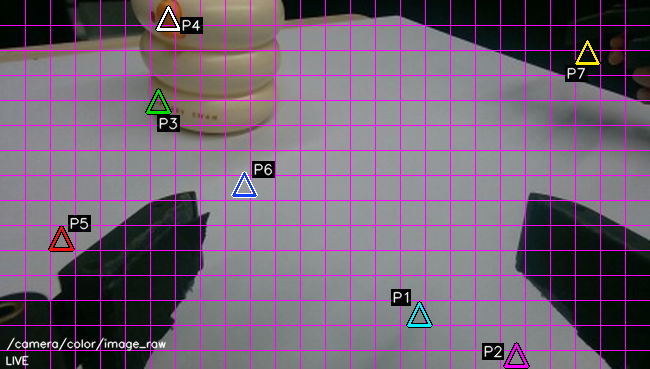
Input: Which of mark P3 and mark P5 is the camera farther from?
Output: Mark P3.
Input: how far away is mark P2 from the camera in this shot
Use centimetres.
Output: ~17.1 cm.
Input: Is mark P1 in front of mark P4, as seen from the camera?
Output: Yes.
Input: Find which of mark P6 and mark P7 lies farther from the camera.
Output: Mark P7.
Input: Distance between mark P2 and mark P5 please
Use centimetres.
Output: ~24.4 cm.
